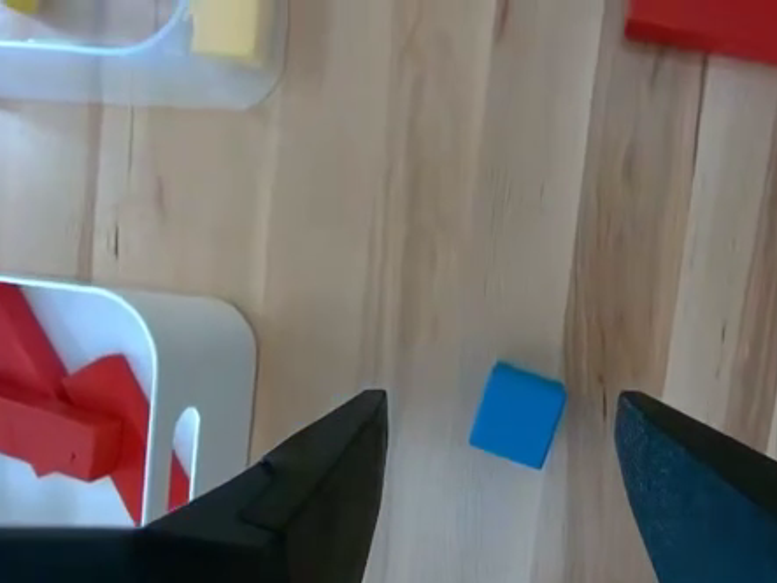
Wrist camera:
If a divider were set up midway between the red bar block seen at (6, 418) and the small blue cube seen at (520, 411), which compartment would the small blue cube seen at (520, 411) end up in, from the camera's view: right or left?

Right.

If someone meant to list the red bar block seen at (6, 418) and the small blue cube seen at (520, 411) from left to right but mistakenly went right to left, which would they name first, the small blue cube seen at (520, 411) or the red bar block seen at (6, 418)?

The small blue cube.

